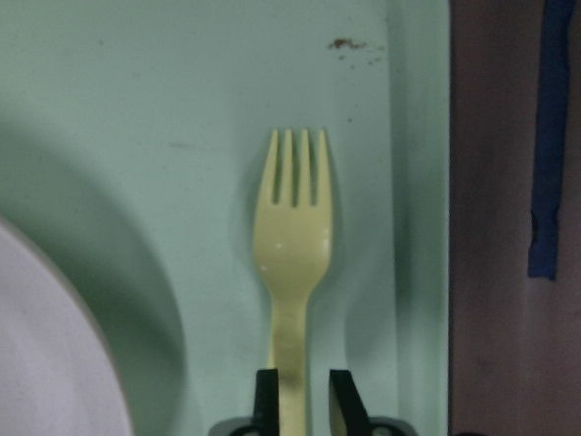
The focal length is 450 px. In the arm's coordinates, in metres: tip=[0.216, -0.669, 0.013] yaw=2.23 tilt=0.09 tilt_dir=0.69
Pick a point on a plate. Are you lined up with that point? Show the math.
Plate: at (40, 401)
Spot straight below the gripper: (303, 400)
Gap right in the image ≈ -0.098 m
Gap up in the image ≈ -0.004 m
Image right, in the arm's axes = (cos(yaw), sin(yaw)) = (cos(2.23), sin(2.23)) = (-0.612, 0.790)
Image up, in the arm's axes = (-sin(yaw), cos(yaw)) = (-0.790, -0.612)
Move = gap right * image right + gap up * image up = -0.098 * (-0.612, 0.790) + (-0.004) * (-0.790, -0.612) = (0.063, -0.075) m
New position = tip + move = (0.216, -0.669) + (0.063, -0.075) = (0.279, -0.744) m
Length of the move = sqrt(0.063^2 + (-0.075)^2) = 0.098 m
Lined up (within 0.02 m)? 0.098 >= 0.02, so no
